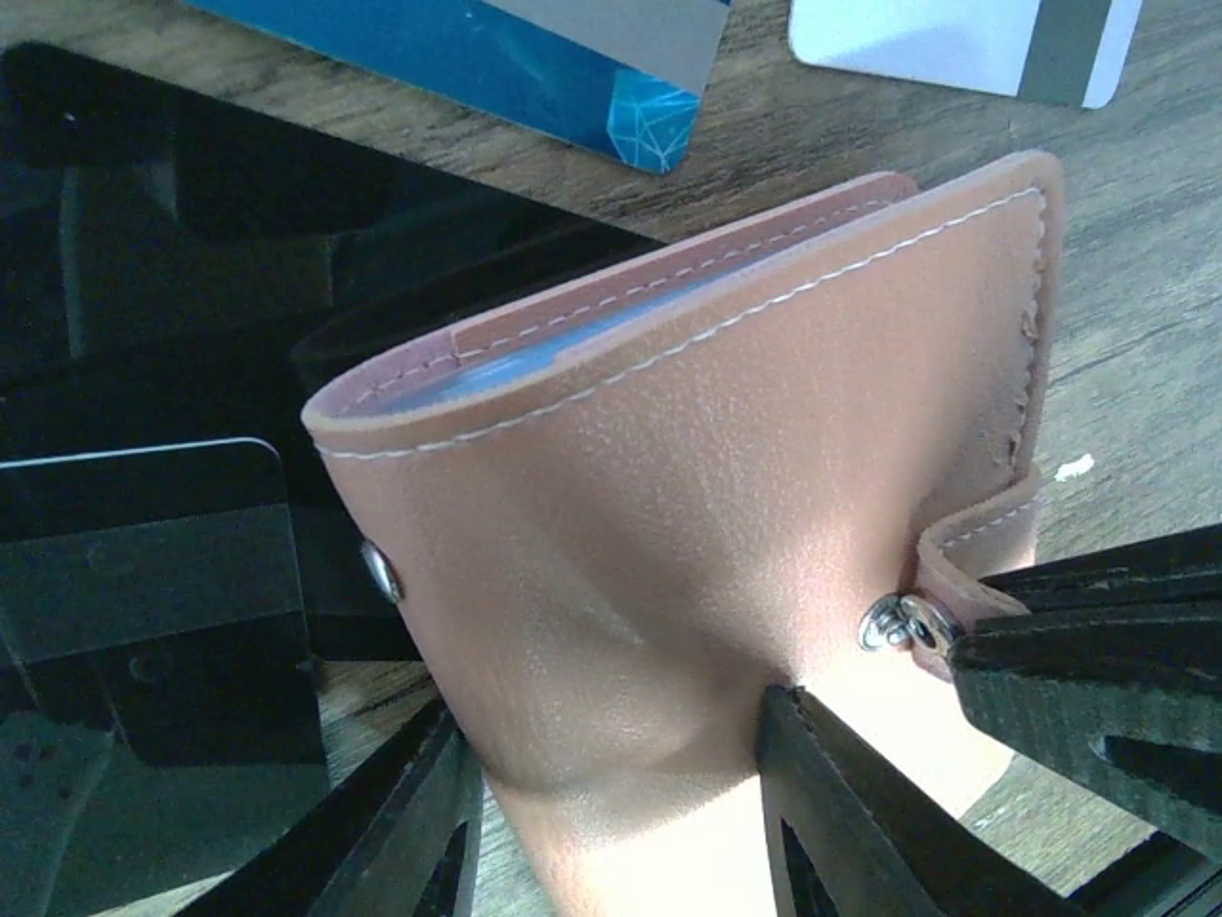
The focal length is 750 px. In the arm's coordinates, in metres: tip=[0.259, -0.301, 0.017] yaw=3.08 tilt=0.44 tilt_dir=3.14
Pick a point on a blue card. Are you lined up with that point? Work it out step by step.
Blue card: at (608, 77)
Where the gripper would land: (623, 737)
Error right in the image ≈ 0.002 m
Error up in the image ≈ 0.075 m
Image right, in the arm's axes = (cos(yaw), sin(yaw)) = (cos(3.08), sin(3.08)) = (-0.998, 0.062)
Image up, in the arm's axes = (-sin(yaw), cos(yaw)) = (-0.062, -0.998)
Move = error right * image right + error up * image up = 0.002 * (-0.998, 0.062) + 0.075 * (-0.062, -0.998) = (-0.007, -0.075) m
New position = tip + move = (0.259, -0.301) + (-0.007, -0.075) = (0.252, -0.376) m
Length of the move = sqrt((-0.007)^2 + (-0.075)^2) = 0.075 m
Lined up (within 0.02 m)? 0.075 >= 0.02, so no
